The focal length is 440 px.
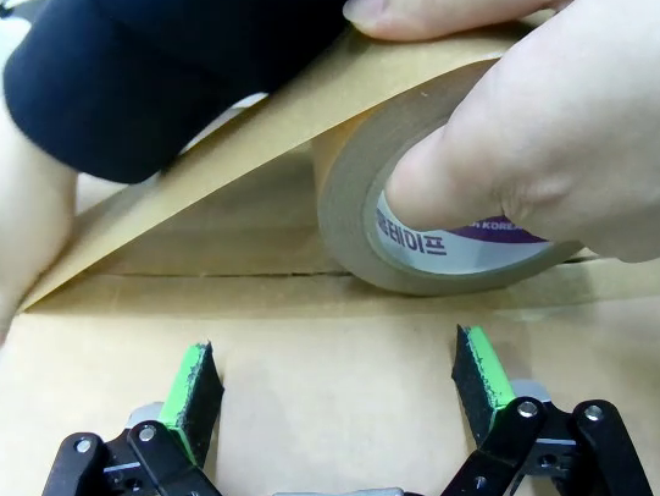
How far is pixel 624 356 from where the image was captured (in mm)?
136

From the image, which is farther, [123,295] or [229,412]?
[123,295]

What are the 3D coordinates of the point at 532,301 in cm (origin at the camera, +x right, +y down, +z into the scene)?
(8.0, 2.1, 16.3)

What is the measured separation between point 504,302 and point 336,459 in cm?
8.8

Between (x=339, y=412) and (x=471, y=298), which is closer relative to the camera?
(x=339, y=412)

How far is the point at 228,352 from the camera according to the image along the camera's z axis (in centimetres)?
15.1

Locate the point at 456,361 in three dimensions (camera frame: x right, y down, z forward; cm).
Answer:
(4.1, 3.6, 13.7)

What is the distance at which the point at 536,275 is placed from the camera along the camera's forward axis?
0.561 feet

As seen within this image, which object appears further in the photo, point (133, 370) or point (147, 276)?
point (147, 276)

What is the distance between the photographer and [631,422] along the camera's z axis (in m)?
0.12

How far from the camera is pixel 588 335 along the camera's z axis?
143 mm

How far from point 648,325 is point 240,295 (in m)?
0.16

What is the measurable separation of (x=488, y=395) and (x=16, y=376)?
173 mm

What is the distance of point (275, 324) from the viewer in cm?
15.9

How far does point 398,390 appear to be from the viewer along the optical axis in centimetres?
13.8

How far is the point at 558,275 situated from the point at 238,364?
0.434 ft

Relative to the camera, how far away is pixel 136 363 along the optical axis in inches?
5.86

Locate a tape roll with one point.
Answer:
(348, 207)
